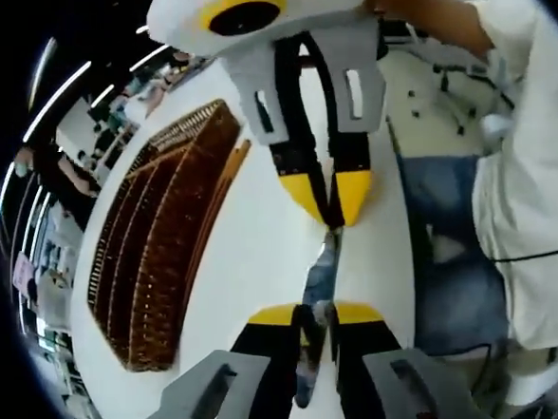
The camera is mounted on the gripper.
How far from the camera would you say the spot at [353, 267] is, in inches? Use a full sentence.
The z-distance from the camera to the spot at [353, 267] is 4.8 inches.
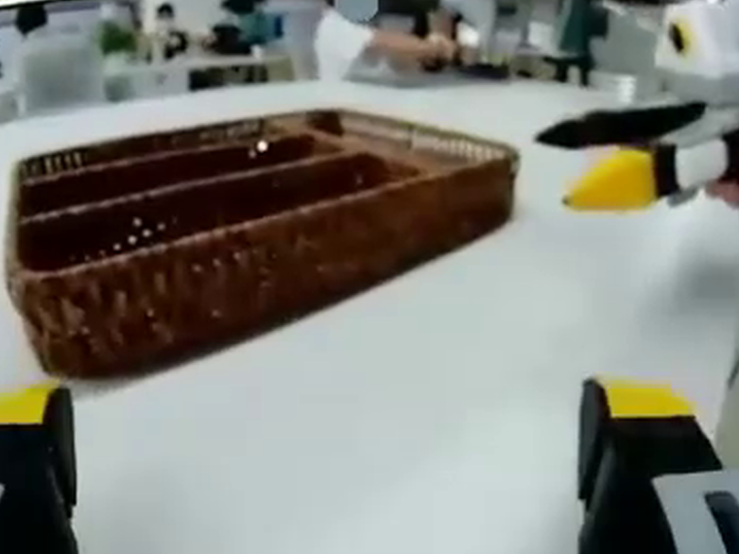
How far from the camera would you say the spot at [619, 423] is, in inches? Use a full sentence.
The z-distance from the camera to the spot at [619, 423] is 3.4 inches.
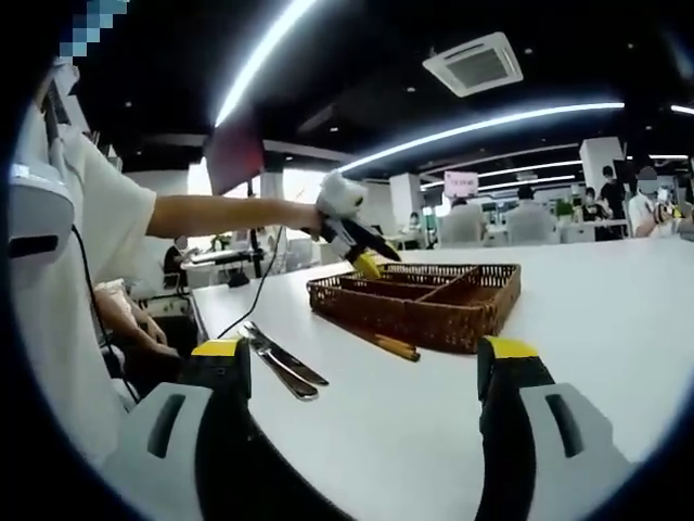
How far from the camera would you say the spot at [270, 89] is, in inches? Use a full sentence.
The z-distance from the camera to the spot at [270, 89] is 83.4 inches.
